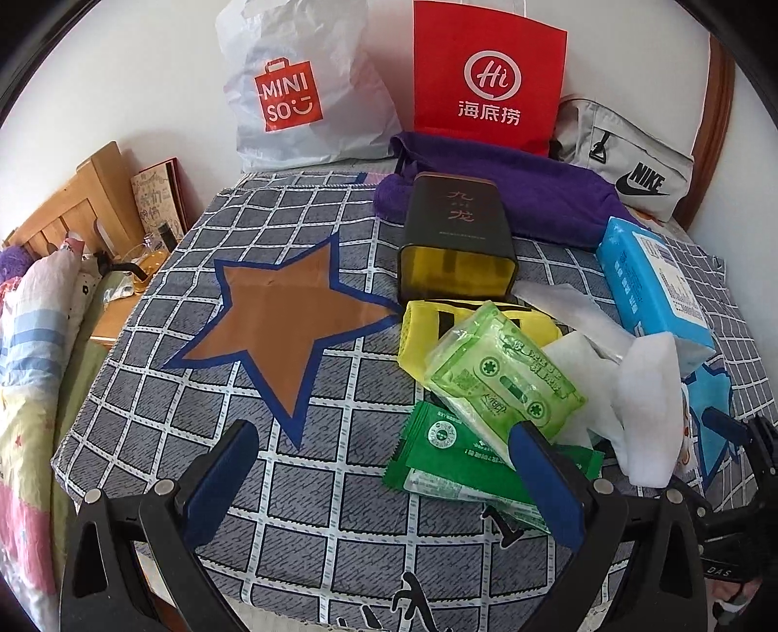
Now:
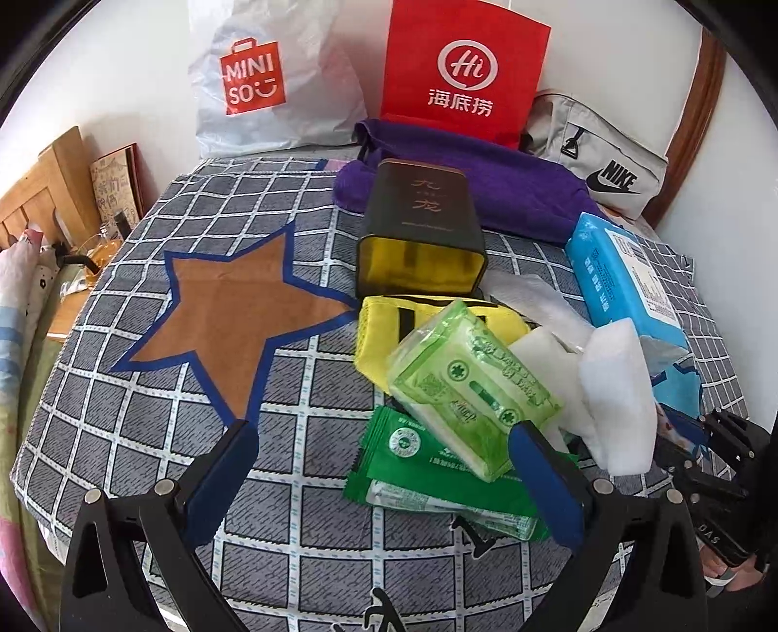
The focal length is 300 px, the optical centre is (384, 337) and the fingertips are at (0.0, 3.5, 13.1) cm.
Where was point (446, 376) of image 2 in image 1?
[478, 372]
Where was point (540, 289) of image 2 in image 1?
[572, 293]
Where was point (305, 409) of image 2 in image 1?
[350, 403]
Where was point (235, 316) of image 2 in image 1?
[284, 319]
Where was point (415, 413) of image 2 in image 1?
[451, 407]
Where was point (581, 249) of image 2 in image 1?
[611, 253]
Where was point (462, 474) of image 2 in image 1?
[495, 466]
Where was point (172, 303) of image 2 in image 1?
[224, 307]
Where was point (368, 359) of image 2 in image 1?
[409, 358]
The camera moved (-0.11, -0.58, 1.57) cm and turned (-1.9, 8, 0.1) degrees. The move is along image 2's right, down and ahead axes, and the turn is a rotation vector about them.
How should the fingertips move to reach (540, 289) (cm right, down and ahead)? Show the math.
Match in image 1: (572, 293)
Lens distortion: too large to triangulate
Estimated depth ≈ 22.1 cm
Right of the camera ≈ 12.9 cm
Down from the camera ≈ -4.0 cm
Offset = (right, down, depth) − fingertips = (12.9, -4.0, 22.1) − (0.0, 3.5, 13.1) = (12.9, -7.5, 9.0) cm
Would closing now pinch that exact spot? no
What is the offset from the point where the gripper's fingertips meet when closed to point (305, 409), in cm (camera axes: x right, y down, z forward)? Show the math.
Match in image 1: (350, 403)
Lens distortion: too large to triangulate
Estimated depth ≈ 16.2 cm
Right of the camera ≈ -4.5 cm
Down from the camera ≈ 4.0 cm
Offset = (right, down, depth) − fingertips = (-4.5, 4.0, 16.2) − (0.0, 3.5, 13.1) = (-4.5, 0.5, 3.1) cm
Would closing now pinch that exact spot? no
